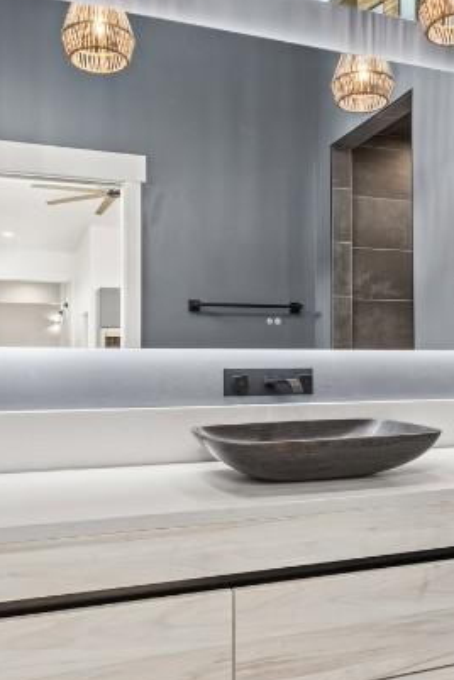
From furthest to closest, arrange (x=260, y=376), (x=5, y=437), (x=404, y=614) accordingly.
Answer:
(x=260, y=376), (x=5, y=437), (x=404, y=614)

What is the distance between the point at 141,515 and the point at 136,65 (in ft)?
4.11

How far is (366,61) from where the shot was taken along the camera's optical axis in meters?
2.13

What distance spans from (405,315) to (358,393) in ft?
0.93

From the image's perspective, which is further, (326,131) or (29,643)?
(326,131)

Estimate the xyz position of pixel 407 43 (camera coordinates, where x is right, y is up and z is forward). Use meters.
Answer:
(0.56, 0.92, 2.18)

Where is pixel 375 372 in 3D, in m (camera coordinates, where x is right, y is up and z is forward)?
(0.44, -0.10, 2.08)

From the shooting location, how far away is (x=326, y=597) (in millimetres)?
1274

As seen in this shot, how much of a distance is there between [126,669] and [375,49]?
1843mm

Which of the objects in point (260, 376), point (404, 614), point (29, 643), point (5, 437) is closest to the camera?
point (29, 643)

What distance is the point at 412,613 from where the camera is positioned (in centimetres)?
134

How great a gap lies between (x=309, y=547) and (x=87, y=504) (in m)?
0.40

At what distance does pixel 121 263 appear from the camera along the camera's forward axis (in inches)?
72.6

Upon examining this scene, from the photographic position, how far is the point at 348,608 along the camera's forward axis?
129cm

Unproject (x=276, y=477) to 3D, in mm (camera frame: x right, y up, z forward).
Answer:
(100, -274, 1394)

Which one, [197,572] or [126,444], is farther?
[126,444]

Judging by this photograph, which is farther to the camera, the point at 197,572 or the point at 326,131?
the point at 326,131

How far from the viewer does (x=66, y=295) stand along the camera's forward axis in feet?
5.82

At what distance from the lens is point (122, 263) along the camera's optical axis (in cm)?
185

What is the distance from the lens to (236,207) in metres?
1.97

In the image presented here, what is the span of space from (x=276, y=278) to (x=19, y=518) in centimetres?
106

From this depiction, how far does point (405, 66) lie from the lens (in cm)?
217

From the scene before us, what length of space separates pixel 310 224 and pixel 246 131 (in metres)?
0.32
